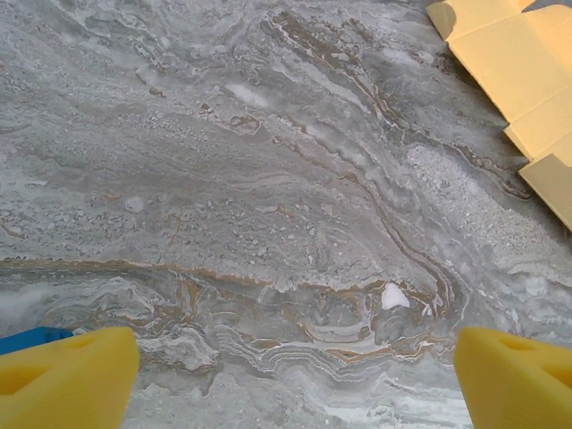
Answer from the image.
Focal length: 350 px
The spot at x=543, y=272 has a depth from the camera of 28.8 cm.
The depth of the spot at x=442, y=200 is 28.2 cm.
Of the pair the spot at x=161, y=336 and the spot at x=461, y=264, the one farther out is the spot at x=461, y=264.
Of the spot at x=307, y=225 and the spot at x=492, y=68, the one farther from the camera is the spot at x=492, y=68.
